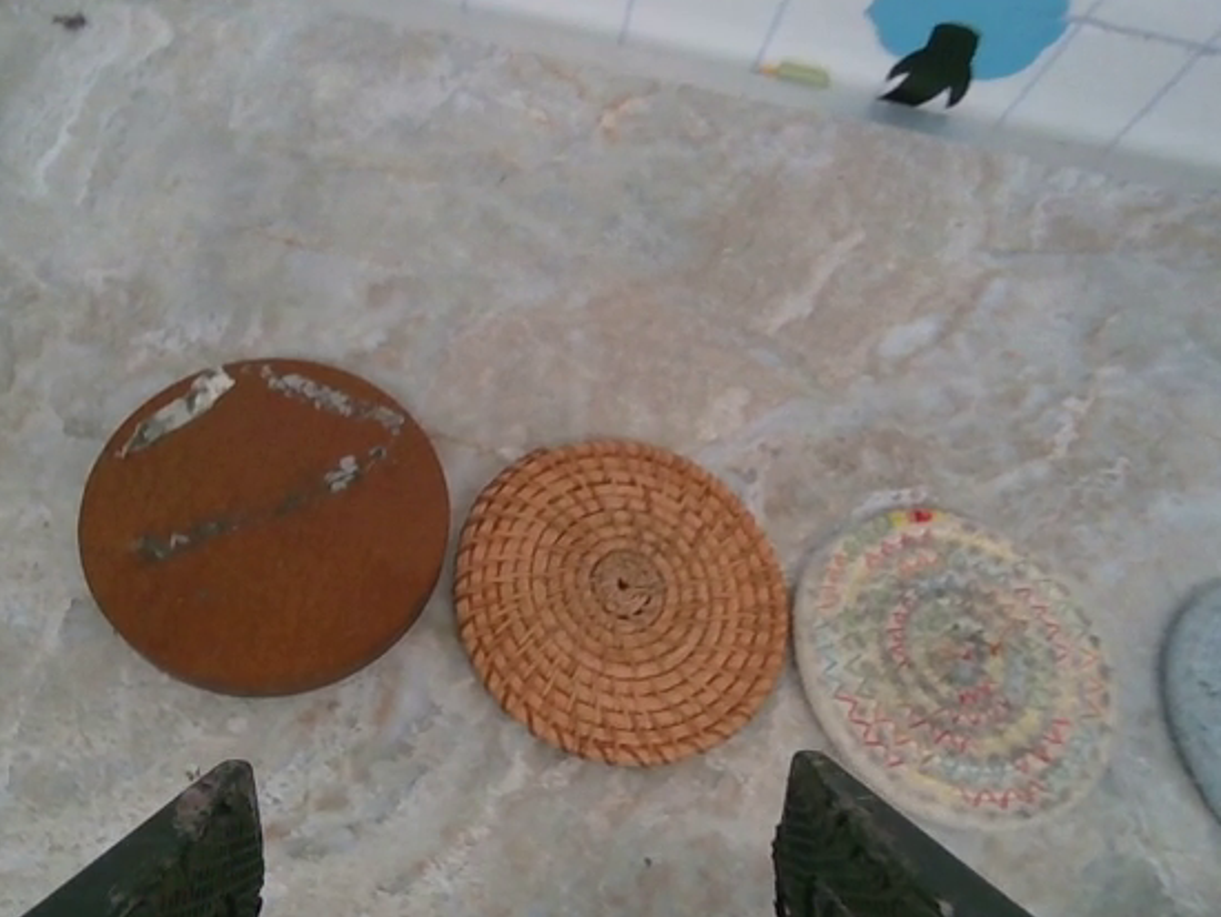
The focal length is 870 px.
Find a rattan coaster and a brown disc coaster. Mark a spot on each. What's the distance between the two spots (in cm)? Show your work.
Rattan coaster: pixel (622, 593), depth ≈ 27.3 cm
Brown disc coaster: pixel (267, 516), depth ≈ 26.1 cm
Offset in the image plane ≈ 11.1 cm
Depth offset = 27.3 - 26.1 = 1.2 cm
Straight-line distance = √(offset in the image plane² + depth offset²) = √(11.1² + 1.2²) = 11.2 cm
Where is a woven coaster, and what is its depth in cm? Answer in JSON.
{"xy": [957, 682], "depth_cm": 27.4}
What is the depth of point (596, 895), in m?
0.238
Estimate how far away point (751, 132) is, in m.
0.387
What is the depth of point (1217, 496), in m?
0.329
